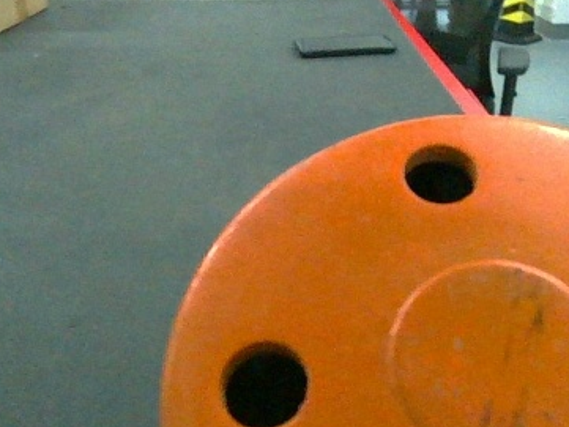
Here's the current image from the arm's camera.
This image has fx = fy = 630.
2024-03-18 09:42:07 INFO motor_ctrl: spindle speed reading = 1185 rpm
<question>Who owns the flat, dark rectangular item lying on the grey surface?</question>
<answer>Can't tell from the photo.</answer>
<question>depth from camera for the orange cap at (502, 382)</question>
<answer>2.5 inches</answer>
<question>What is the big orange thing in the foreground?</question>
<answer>It is a round, disc-like part with holes in its face, though its exact purpose isn't clear.</answer>
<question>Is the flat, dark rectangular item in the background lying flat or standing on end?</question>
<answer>Lying flat.</answer>
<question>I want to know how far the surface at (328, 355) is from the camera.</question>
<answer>2.8 inches</answer>
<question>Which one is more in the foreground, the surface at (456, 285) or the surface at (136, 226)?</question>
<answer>the surface at (456, 285)</answer>
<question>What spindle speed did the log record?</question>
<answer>1185 rpm</answer>
